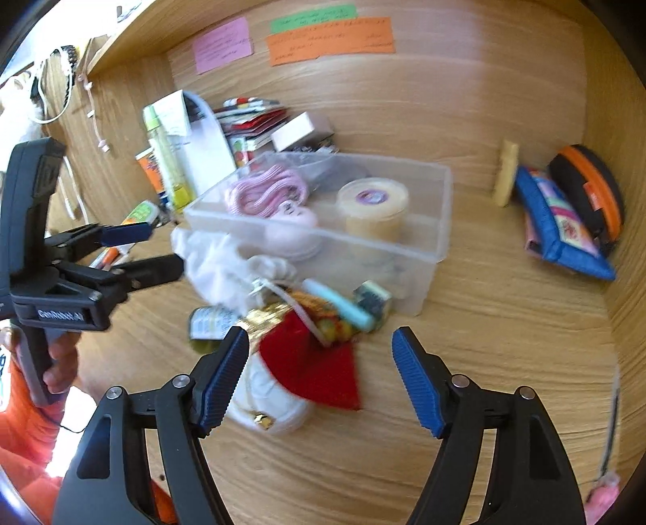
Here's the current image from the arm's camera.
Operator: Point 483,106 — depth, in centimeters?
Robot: 25
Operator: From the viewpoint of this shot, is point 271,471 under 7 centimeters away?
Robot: No
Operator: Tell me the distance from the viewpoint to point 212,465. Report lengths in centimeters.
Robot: 13
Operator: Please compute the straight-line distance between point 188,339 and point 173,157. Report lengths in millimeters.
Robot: 330
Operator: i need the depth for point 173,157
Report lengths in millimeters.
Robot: 359
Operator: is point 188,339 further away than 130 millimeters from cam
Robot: Yes
